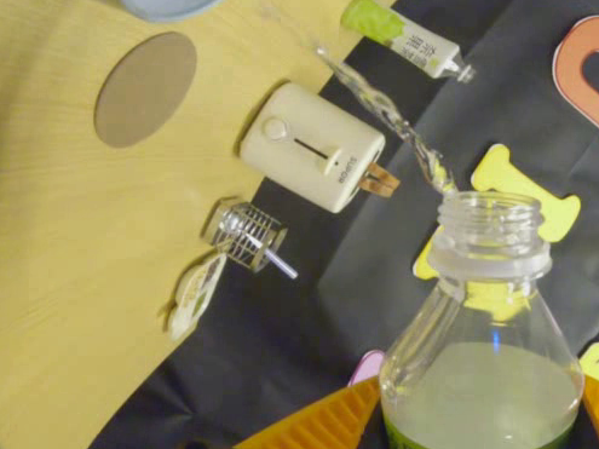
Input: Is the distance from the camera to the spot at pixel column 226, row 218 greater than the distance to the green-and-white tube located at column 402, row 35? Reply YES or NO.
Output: YES.
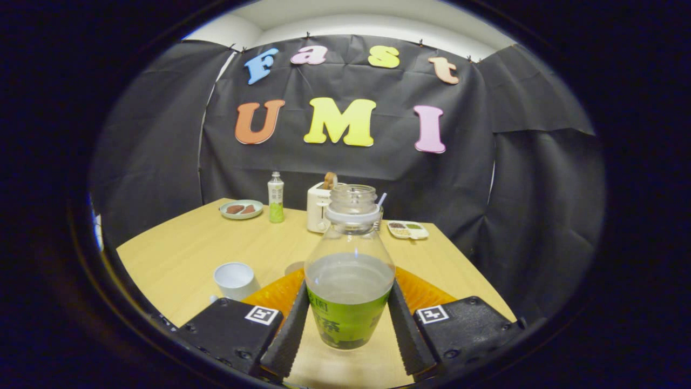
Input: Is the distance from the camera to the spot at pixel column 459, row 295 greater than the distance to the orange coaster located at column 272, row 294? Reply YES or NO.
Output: YES.
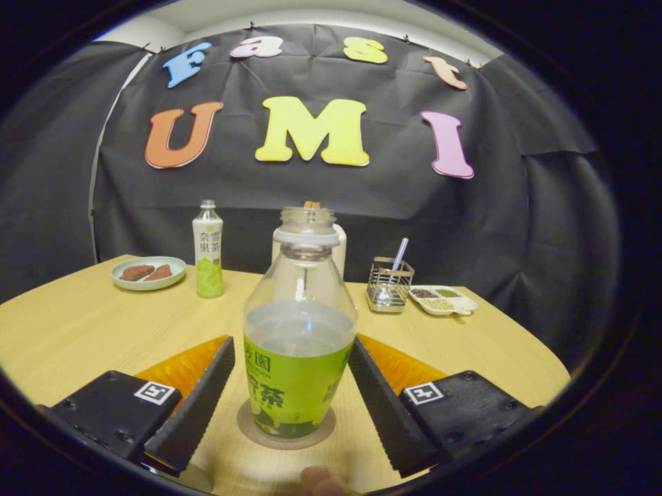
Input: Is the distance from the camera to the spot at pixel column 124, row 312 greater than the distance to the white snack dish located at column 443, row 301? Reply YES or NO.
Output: NO.
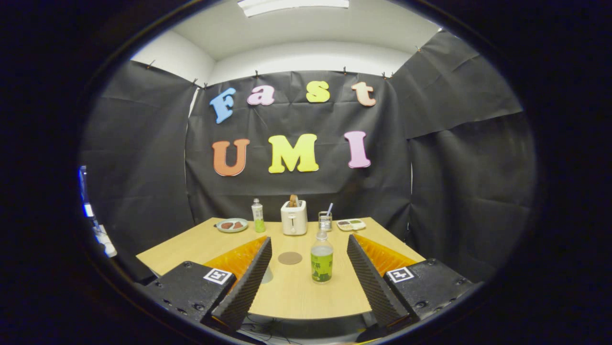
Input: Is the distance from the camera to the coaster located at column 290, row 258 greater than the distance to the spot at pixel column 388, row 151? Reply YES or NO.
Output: NO.
